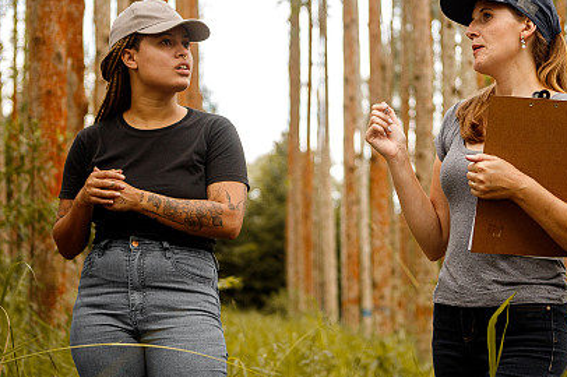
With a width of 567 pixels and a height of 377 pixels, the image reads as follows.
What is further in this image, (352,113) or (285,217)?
(285,217)

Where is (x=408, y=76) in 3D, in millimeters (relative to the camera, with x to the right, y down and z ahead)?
(2661, -2391, 18731)

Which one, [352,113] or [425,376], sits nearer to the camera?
[425,376]

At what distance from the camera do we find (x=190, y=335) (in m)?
2.59

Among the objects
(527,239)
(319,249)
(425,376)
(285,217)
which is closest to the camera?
(527,239)

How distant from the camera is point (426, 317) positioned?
9.07 meters

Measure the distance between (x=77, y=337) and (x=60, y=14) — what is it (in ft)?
15.4

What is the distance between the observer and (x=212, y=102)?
28.4 metres

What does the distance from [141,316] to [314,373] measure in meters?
3.16

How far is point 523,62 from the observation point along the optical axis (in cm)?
256

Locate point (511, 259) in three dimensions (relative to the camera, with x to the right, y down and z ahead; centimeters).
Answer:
(62, 19, 237)

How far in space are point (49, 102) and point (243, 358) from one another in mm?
2443

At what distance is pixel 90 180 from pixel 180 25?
0.61m

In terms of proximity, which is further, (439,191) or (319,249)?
(319,249)

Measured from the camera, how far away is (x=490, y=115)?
2321 mm

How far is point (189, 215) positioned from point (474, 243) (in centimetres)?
82

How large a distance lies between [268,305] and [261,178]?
6.41 metres

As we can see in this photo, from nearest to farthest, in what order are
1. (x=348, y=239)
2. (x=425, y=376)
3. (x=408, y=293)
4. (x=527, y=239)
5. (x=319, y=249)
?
(x=527, y=239)
(x=425, y=376)
(x=408, y=293)
(x=348, y=239)
(x=319, y=249)

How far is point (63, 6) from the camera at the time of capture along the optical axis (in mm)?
6940

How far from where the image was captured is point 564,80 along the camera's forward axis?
262 cm

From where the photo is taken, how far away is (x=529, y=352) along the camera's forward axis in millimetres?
2267

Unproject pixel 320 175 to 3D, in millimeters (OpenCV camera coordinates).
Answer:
(733, -259, 17368)

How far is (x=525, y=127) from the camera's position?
2.32 metres
